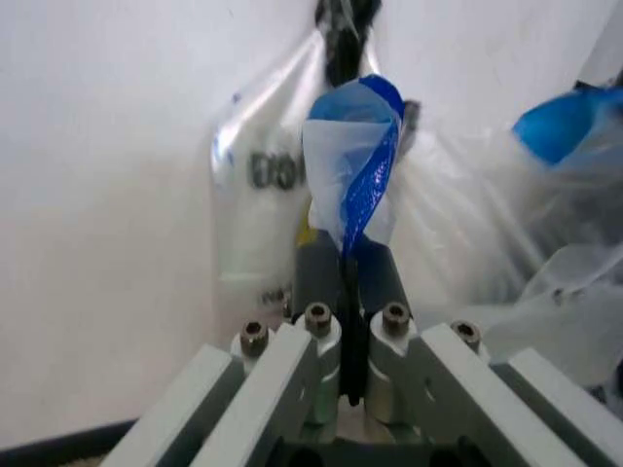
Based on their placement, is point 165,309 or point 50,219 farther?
point 165,309

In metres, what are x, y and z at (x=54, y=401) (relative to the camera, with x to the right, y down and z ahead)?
(-0.374, 0.181, 0.457)

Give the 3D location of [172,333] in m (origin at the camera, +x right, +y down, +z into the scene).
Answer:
(-0.211, 0.112, 0.482)

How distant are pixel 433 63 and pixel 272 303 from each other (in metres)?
0.345

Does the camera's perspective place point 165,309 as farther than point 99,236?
Yes

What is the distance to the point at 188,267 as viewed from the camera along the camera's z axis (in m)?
0.443

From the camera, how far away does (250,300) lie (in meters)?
0.428

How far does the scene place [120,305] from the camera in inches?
16.90

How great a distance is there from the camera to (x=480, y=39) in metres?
0.466

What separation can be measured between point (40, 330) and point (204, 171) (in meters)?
0.263

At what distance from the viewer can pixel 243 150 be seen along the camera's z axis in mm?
361

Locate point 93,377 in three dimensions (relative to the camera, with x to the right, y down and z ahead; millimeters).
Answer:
(-321, 158, 465)

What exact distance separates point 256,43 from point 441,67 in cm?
27.4

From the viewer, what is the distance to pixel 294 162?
0.382 m

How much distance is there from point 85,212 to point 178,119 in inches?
5.34

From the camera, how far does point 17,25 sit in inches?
10.85

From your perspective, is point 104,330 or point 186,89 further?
point 104,330

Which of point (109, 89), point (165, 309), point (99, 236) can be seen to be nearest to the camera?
point (109, 89)

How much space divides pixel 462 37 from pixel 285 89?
0.920 ft

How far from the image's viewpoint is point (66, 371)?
17.44 inches

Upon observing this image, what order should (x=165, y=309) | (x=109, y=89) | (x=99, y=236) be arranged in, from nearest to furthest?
1. (x=109, y=89)
2. (x=99, y=236)
3. (x=165, y=309)

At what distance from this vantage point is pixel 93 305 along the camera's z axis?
415mm

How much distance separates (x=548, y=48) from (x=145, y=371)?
766mm
